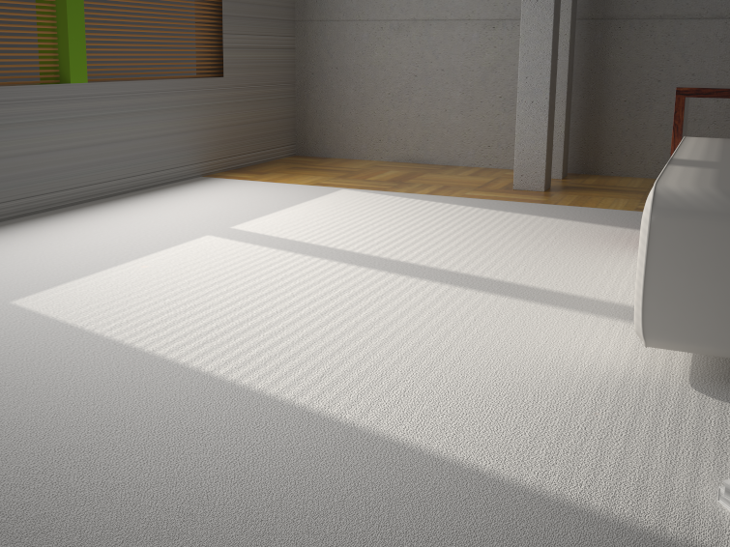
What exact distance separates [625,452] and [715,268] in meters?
0.57

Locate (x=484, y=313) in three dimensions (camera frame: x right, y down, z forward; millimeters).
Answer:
(397, 131, 2856)

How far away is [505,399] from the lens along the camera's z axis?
2.16 meters

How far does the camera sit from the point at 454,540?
5.09ft

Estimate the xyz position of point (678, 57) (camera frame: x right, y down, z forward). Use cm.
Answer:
(212, -146, 572)

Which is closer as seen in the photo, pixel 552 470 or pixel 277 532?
pixel 277 532

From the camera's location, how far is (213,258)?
354 cm

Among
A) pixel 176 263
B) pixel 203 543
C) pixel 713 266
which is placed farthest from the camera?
pixel 176 263

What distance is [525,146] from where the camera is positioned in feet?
17.4

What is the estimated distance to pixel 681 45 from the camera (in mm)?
5697

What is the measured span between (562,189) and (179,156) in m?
2.48

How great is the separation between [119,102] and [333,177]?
1.56 metres

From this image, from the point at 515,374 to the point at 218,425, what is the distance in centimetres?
82

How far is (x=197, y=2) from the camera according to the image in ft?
18.5

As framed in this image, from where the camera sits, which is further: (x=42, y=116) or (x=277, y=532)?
(x=42, y=116)

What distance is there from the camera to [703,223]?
214 centimetres

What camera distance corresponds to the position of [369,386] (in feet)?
7.33

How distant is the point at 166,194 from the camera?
5.06m

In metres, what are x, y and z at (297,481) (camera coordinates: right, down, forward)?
(-0.14, 0.42, 1.75)

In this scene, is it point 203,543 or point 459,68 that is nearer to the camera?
point 203,543

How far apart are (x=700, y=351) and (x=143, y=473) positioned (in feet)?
4.64

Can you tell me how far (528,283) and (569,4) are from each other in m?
3.06

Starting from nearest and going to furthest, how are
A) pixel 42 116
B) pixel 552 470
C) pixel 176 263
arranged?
pixel 552 470
pixel 176 263
pixel 42 116
